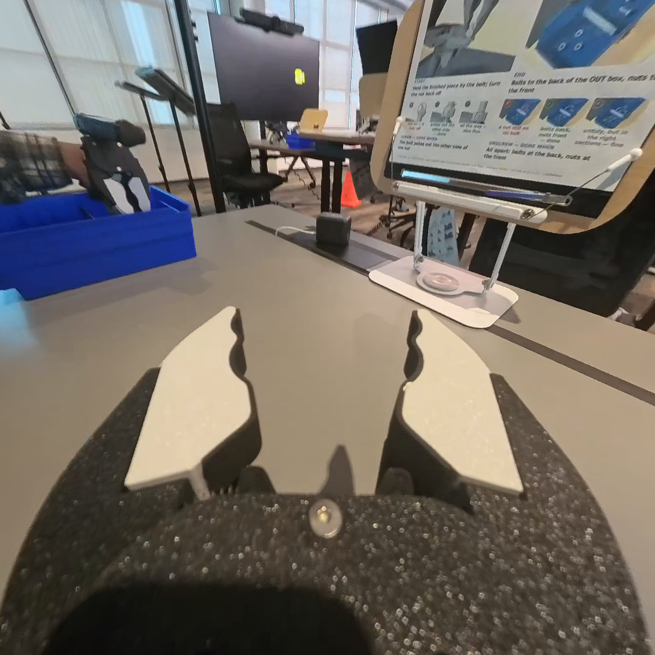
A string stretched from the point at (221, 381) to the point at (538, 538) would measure 8.0 cm.
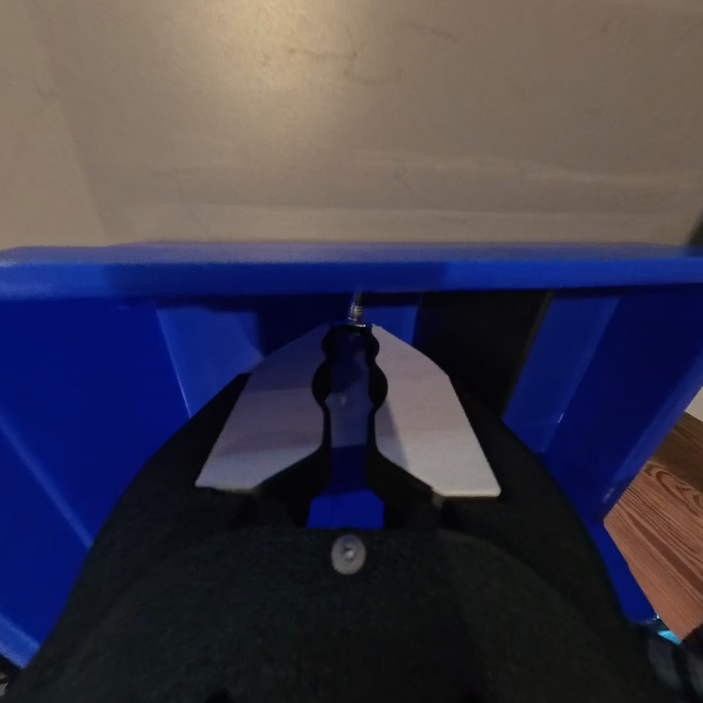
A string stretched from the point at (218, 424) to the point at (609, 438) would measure 24.0 cm.
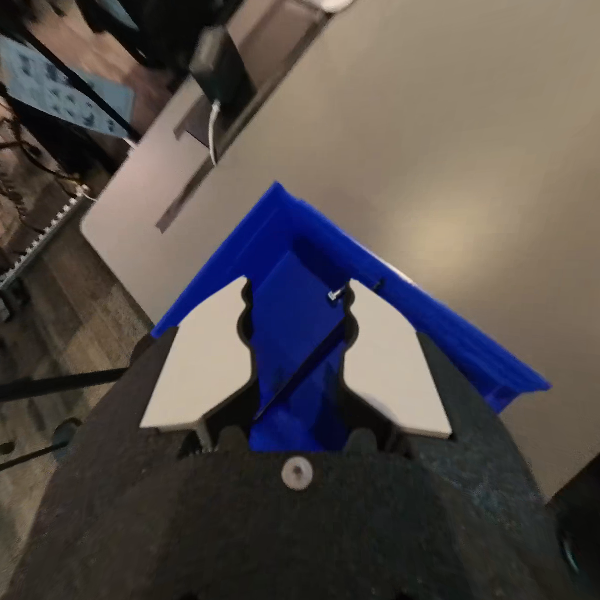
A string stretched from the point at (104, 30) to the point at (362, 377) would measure 157.4 cm.
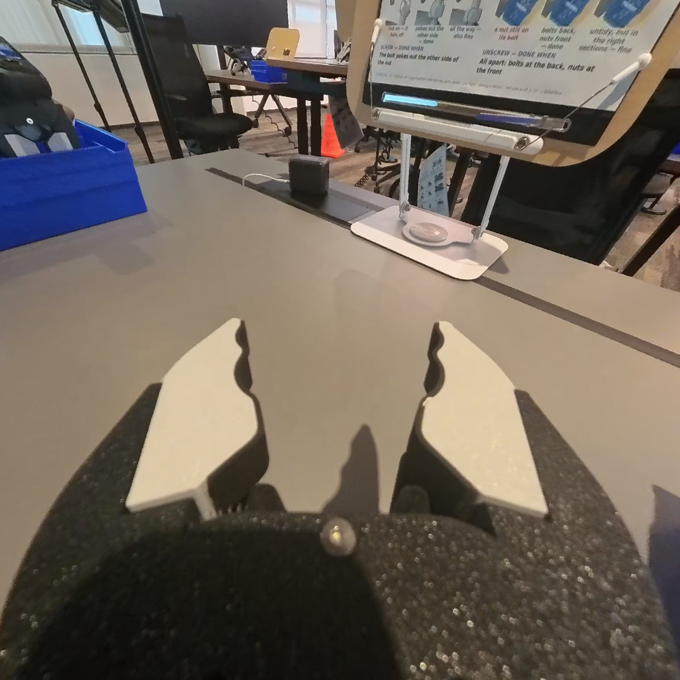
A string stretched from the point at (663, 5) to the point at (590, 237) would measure 98.4 cm.
